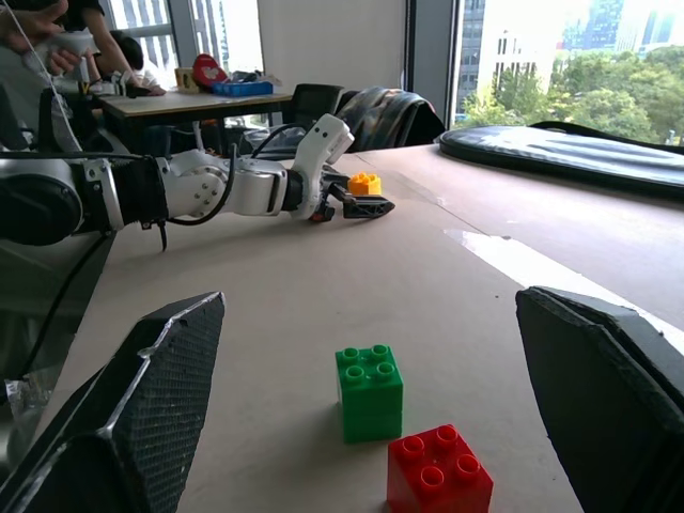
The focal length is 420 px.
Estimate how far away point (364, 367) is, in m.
0.219
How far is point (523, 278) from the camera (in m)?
0.351
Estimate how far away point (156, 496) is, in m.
0.065
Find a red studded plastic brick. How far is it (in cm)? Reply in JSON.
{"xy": [435, 475], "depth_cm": 15.9}
